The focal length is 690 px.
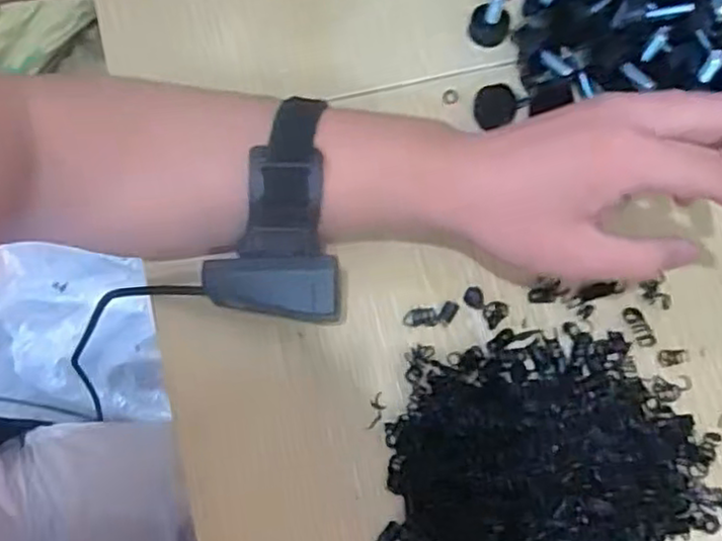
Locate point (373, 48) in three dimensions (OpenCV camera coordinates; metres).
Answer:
(0.006, -0.142, 0.459)

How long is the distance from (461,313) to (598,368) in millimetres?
77

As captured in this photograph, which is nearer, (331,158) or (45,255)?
(331,158)

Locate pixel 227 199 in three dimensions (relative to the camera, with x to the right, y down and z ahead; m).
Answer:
(-0.067, -0.035, 0.342)

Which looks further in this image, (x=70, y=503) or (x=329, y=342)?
(x=70, y=503)

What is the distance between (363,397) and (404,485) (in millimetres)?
50

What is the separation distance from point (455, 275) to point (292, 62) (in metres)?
0.18

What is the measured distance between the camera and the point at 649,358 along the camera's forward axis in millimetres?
378

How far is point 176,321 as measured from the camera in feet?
1.18

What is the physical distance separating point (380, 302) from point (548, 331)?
0.09m

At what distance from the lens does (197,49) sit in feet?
1.46

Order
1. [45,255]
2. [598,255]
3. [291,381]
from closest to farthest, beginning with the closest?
[598,255], [291,381], [45,255]

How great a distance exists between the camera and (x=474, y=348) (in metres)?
0.37

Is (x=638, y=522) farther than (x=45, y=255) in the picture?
No

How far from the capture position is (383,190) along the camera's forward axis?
33.3 cm

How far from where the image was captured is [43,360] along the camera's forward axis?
3.283ft

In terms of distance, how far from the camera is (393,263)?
0.39m

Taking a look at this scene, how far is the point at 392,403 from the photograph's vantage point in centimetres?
35.9

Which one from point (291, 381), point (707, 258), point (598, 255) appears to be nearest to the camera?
point (598, 255)

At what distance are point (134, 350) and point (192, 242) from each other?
70.8 cm

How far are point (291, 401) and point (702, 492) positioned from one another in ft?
0.70

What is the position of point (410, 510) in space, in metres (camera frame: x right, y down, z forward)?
(0.024, 0.118, 0.333)

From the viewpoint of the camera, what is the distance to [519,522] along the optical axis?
1.041 feet
